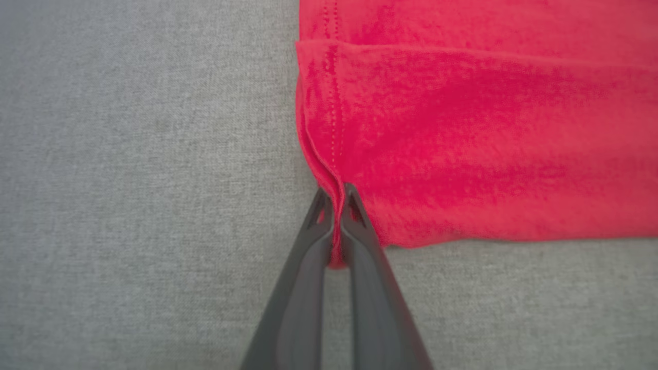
Prompt: what depth is the spot at pixel 208,275 at
I need it in m. Roughly is fine.
Response: 0.10

Prompt: what is distance of the spot at pixel 244,325 to the camera
I need it in m. Roughly is fine.
Response: 0.10

Prompt: Which of these is closer to the viewer: the spot at pixel 245,64 or the shirt seen at 462,129?
Response: shirt seen at 462,129

Prompt: What's the length of the vector from the spot at pixel 559,94 to the shirt seen at 462,129 (m)? Roughly is fine.
Response: 0.05

